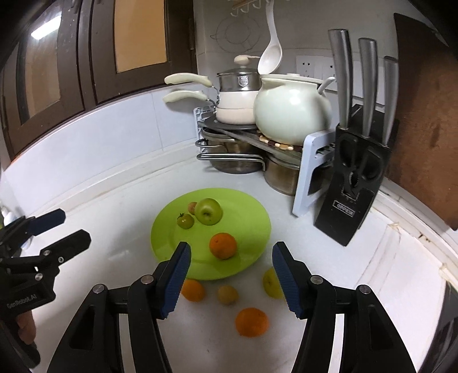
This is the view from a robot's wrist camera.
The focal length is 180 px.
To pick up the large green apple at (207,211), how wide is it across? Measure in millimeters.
I'd put it at 48 mm.
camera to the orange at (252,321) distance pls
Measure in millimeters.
That's 165 mm.
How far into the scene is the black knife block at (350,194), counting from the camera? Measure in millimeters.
Somewhere near 239 mm.
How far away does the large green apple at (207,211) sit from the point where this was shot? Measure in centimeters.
It's about 31.1 cm away.
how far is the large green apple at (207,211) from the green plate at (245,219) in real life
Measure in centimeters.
Around 7.6 cm, point to point.
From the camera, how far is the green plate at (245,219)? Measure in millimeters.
Roughly 337 mm from the viewpoint.
